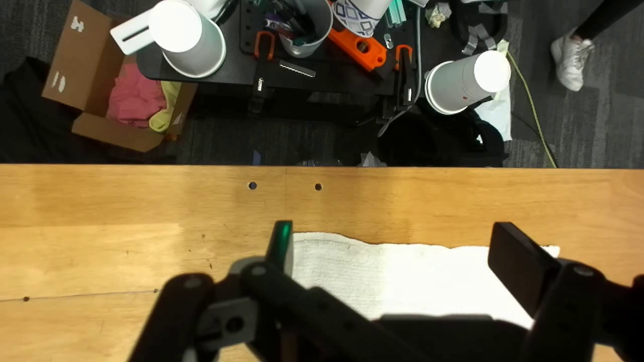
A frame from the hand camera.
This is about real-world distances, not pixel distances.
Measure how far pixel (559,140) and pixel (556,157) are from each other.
76 millimeters
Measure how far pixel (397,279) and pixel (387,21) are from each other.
405 millimeters
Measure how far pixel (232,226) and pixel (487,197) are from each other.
346 millimeters
